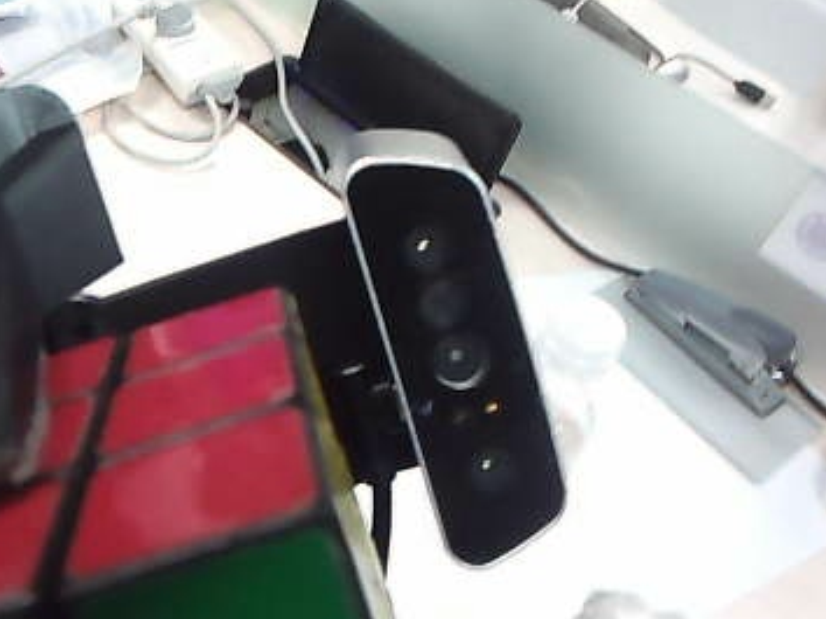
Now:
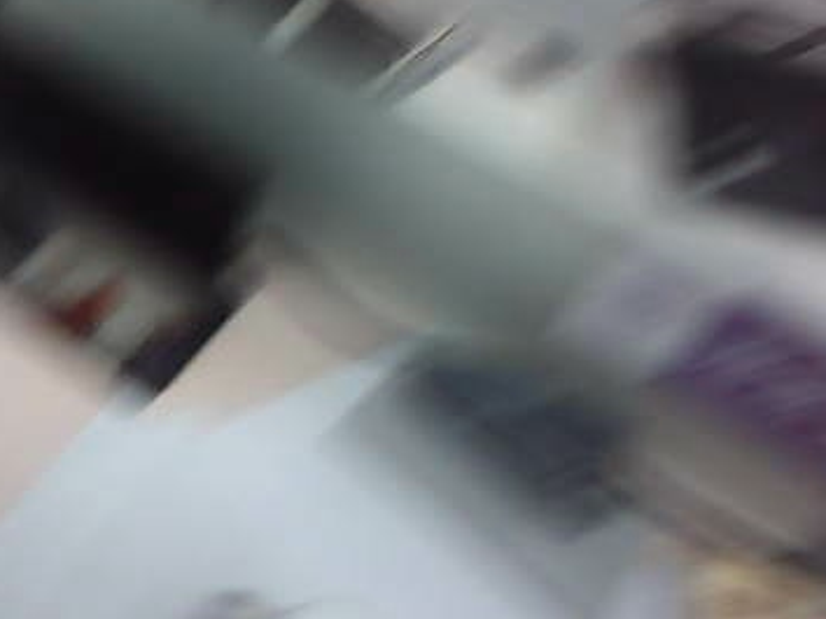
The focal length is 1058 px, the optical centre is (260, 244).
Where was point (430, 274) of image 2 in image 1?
[646, 216]
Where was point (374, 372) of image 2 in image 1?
[588, 286]
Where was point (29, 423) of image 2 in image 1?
hidden
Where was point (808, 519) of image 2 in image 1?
out of view
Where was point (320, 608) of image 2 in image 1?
hidden
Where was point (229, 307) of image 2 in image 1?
hidden
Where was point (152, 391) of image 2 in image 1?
hidden
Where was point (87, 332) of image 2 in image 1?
hidden
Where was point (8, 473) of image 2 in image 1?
hidden
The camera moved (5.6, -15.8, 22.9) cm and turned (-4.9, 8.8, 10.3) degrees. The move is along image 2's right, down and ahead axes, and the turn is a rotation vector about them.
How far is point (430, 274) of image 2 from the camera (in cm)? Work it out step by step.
Match in image 1: (646, 216)
Lens distortion: small
Corrected for the turn = (646, 216) rotated by (4.9, -8.8, -10.3) degrees = (455, 76)
Disparity in y = 76 - 274 = -198 px
Pixels from centre = 76 - 244 = -168 px
Depth = (focal length · move down - pixels from centre · move ahead) / disparity = (1058 · (-15.8) - (-168) · 22.9) / (-198) = (-16716.4 - (-3847.2)) / (-198) = -12869.2 / (-198) = 65.0 cm
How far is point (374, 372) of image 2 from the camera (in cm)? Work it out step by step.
Match in image 1: (588, 286)
Lens distortion: small
Corrected for the turn = (588, 286) rotated by (4.9, -8.8, -10.3) degrees = (412, 153)
Disparity in y = 153 - 372 = -219 px
Pixels from centre = 153 - 244 = -91 px
Depth = (focal length · move down - pixels from centre · move ahead) / disparity = (1058 · (-15.8) - (-91) · 22.9) / (-219) = (-16716.4 - (-2083.9)) / (-219) = -14632.5 / (-219) = 66.8 cm
